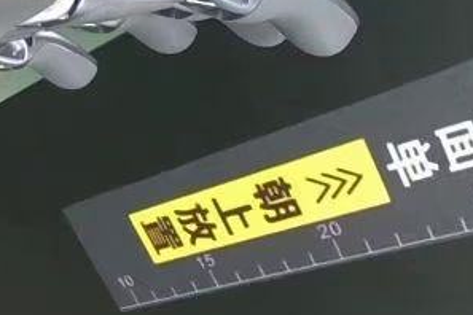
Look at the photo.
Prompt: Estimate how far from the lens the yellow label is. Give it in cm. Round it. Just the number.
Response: 19

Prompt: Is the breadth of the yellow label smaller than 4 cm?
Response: yes

